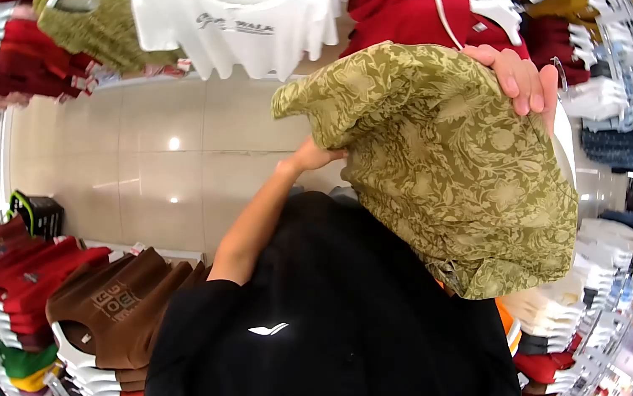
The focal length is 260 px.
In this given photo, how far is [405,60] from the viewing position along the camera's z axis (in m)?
0.142

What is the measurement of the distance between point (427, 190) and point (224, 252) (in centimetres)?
30.8

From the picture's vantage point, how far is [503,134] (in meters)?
0.170

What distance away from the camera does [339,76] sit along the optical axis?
18.7 cm

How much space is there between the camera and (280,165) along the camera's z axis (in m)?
0.527

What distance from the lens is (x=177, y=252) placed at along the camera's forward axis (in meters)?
1.377

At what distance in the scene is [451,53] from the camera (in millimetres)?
141

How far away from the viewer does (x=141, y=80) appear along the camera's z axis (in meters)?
1.213

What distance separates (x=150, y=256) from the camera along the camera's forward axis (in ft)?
2.993

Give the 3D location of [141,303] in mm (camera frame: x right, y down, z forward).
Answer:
(-548, 346, 641)

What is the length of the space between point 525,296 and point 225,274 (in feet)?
3.613

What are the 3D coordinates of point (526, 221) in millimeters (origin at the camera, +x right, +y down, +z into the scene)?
(231, 30, 216)

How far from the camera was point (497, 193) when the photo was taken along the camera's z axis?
20.2 cm

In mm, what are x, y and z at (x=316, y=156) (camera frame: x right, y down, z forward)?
(0, -86, 533)
